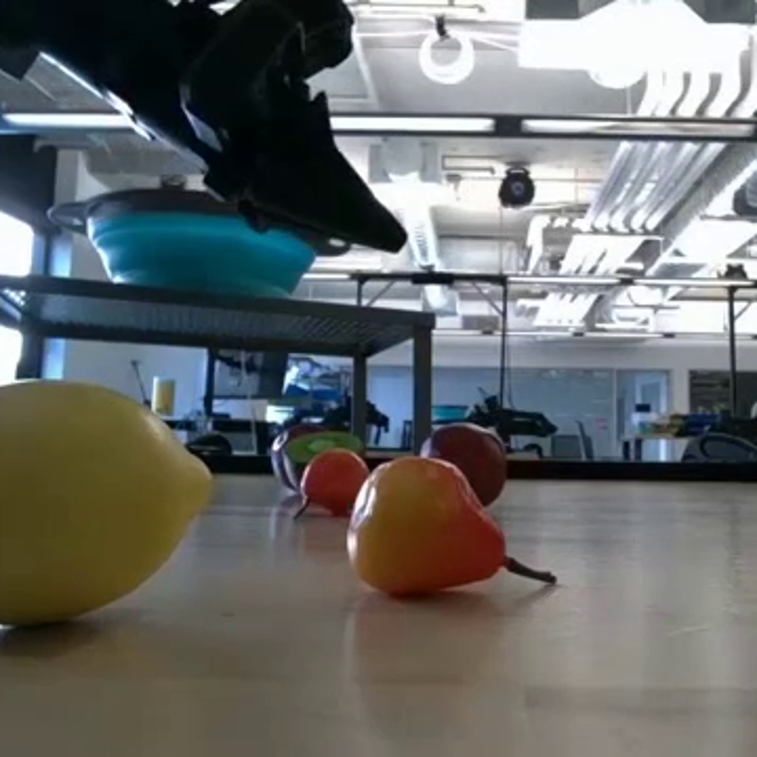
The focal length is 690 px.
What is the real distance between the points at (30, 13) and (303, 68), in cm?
12.3
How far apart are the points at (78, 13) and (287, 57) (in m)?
0.09
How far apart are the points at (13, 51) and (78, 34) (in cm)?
4.6
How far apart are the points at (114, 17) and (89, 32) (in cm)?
1.3
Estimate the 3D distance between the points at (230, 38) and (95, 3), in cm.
10.3
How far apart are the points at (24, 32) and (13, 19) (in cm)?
0.6
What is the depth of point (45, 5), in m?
0.30
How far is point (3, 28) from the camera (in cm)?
31.4
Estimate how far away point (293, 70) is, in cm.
36.0
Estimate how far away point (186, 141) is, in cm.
32.9
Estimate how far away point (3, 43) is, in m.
0.32
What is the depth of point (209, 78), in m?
0.25
